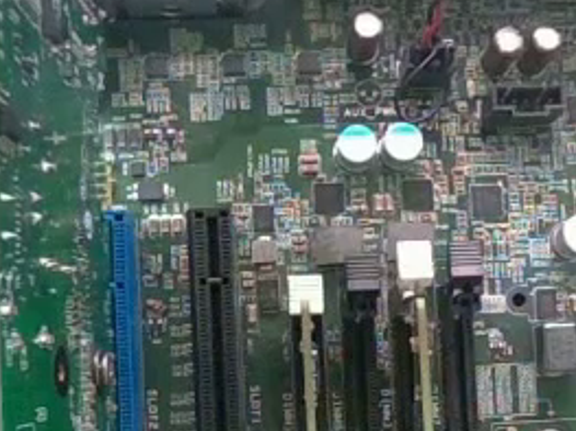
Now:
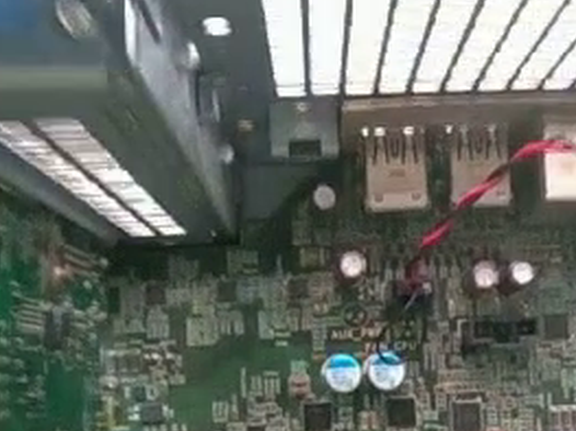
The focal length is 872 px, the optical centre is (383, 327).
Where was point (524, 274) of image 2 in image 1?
[550, 40]
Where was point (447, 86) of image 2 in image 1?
out of view
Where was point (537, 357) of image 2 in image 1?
[561, 141]
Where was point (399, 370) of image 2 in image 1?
[418, 141]
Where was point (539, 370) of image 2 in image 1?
[564, 155]
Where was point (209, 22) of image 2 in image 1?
out of view
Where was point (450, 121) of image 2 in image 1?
out of view
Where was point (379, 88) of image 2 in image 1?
out of view
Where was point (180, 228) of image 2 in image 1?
out of view
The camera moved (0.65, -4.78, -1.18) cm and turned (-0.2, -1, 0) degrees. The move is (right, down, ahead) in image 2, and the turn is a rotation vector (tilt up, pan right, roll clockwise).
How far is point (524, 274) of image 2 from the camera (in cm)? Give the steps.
Match in image 1: (550, 40)
Lens distortion: small
Corrected for the turn = (550, 40) rotated by (0.2, 1, 0) degrees = (566, 36)
Shift in y = 36 - 274 = -238 px
Pixels from centre = 36 - 327 = -291 px
Depth = (focal length * move down - pixels from centre * move ahead) / shift = (872 * (-4.78) - (-291) * (-1.18)) / (-238) = (-4168.16 - 343.38) / (-238) = -4511.54 / (-238) = 19.0 cm
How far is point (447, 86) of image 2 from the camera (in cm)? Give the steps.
Match in image 1: out of view, so can't triangulate
Estimated depth: about 15.8 cm
